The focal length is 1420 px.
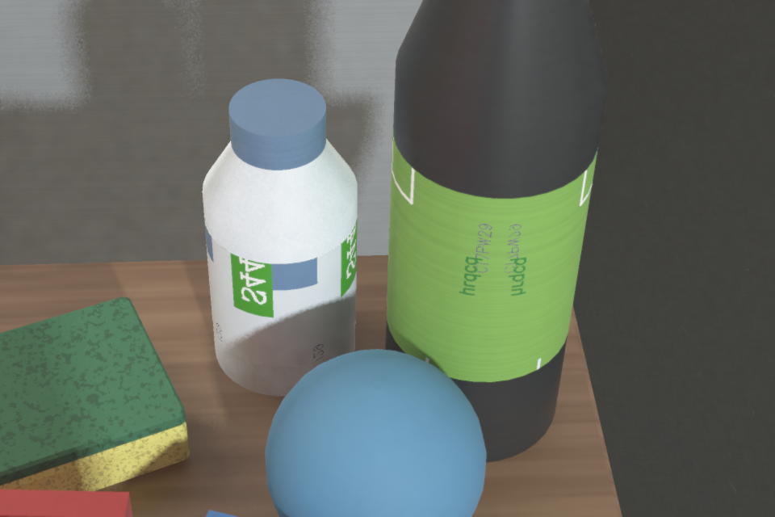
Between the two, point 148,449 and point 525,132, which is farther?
point 148,449

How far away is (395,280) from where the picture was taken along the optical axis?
440 mm

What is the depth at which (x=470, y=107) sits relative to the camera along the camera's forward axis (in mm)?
376

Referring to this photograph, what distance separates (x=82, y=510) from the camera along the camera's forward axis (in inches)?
11.99

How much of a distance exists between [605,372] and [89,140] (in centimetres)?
100.1

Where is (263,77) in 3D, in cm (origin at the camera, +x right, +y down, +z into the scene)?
(-7.6, -11.1, 87.0)

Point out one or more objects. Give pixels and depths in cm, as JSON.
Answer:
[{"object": "ball", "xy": [375, 442], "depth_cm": 39.5}]

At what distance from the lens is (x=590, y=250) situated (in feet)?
6.305

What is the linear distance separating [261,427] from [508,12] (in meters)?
0.182

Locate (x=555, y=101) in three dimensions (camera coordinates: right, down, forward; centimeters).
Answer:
(4.5, -4.2, 37.6)

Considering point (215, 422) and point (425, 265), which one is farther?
point (215, 422)

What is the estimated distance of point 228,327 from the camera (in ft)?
1.564

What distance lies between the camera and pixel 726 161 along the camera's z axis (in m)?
2.074

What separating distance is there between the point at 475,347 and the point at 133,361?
0.116 meters

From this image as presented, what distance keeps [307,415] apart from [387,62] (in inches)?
19.38

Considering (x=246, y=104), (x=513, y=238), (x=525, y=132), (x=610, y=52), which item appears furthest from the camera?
(x=610, y=52)

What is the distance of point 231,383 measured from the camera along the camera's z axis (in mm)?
494

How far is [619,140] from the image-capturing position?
2104 millimetres
